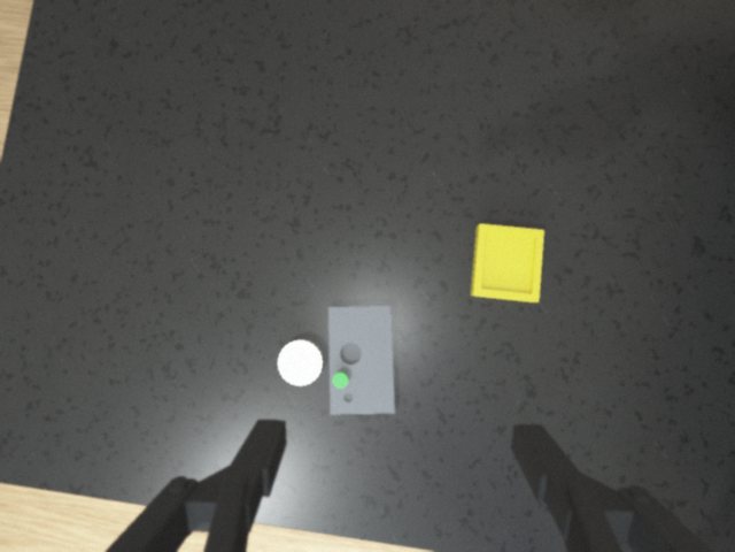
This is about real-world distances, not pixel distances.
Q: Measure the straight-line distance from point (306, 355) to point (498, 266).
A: Approx. 0.26 metres.
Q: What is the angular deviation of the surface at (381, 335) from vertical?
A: Approx. 90°.
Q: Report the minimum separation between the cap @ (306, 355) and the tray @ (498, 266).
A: Approx. 0.20 metres.
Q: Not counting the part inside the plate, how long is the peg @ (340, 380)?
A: Approx. 0.01 metres.
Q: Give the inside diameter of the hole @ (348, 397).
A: Approx. 0.01 metres.
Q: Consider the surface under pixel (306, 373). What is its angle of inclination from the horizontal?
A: Approx. 0°.
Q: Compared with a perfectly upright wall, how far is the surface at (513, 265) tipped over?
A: Approx. 90°.
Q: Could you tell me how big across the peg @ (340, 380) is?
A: Approx. 0.02 metres.
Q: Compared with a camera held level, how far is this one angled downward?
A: Approx. 85°.
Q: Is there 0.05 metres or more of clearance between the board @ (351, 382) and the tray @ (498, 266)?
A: Yes.
